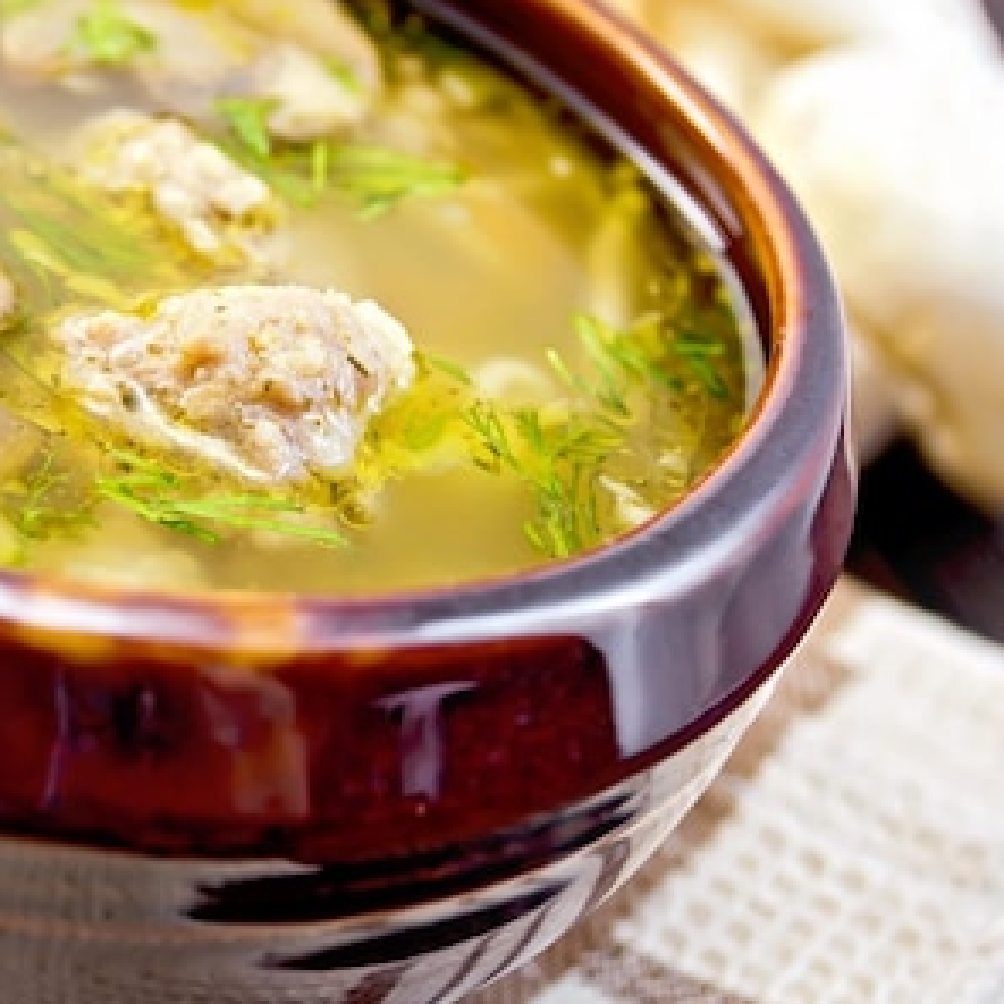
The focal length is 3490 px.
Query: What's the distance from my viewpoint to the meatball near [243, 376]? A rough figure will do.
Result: around 28 centimetres
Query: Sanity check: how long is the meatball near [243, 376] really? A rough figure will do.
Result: around 3 centimetres
